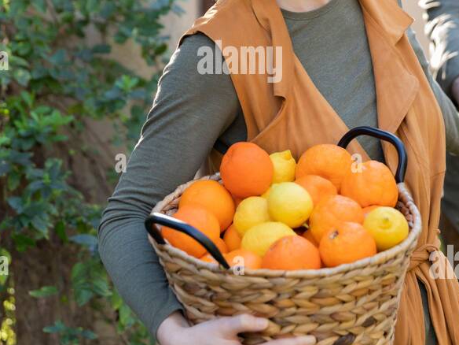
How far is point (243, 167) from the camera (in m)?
1.854
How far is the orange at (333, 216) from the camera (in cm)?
177.0
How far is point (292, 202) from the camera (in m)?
1.798
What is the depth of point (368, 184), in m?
1.854
